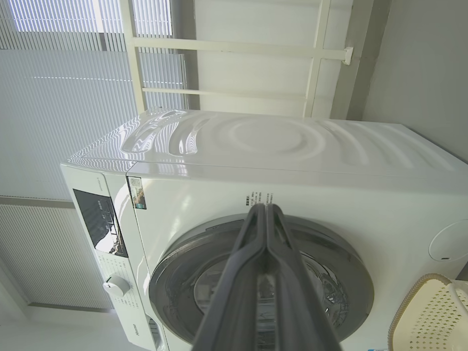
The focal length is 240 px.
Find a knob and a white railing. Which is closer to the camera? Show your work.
Knob: pixel (115, 285), depth ~ 51.7 cm
White railing: pixel (315, 52), depth ~ 100.4 cm
Compare the depths: 51.7 < 100.4
Closer: knob
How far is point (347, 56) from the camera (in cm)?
99.5
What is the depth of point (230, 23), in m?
1.024
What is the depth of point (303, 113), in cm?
110.8
